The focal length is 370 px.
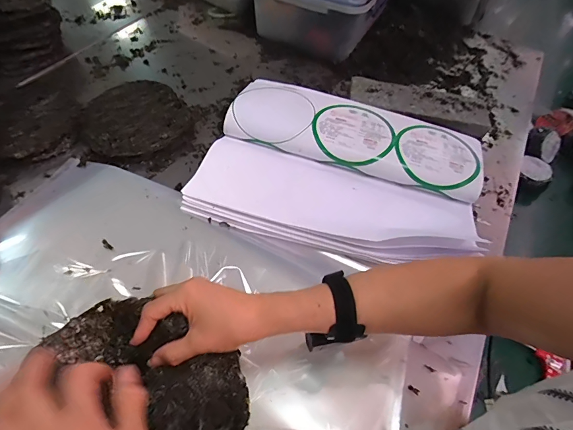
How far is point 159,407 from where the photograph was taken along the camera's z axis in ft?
1.129

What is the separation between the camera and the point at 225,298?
0.360 metres

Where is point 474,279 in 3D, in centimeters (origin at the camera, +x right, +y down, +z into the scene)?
(18.3, 6.2, 35.7)

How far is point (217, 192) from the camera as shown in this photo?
636 millimetres

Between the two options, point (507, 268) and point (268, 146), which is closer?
point (507, 268)

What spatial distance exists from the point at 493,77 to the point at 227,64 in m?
0.722

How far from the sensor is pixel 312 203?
647 mm

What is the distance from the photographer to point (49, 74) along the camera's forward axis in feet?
2.612

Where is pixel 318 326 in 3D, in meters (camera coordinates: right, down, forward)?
(0.032, 0.110, 0.364)

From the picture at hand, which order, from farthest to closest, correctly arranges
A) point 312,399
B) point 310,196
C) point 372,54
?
point 372,54
point 310,196
point 312,399

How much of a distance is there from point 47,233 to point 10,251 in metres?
0.051

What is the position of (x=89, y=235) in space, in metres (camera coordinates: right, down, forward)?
(-0.298, 0.031, 0.554)

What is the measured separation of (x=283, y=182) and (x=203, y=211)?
0.509ft

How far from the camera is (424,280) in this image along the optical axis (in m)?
0.365

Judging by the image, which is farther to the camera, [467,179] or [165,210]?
[467,179]

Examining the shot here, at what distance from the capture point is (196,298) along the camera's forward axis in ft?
1.147

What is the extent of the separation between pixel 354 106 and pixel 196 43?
46.1 cm

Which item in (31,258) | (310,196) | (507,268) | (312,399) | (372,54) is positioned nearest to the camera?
(507,268)

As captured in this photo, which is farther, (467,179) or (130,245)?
(467,179)

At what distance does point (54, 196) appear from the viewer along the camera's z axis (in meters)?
0.606

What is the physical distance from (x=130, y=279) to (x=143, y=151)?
0.854 ft

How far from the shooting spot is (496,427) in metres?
0.278

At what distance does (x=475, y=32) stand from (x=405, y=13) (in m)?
0.259
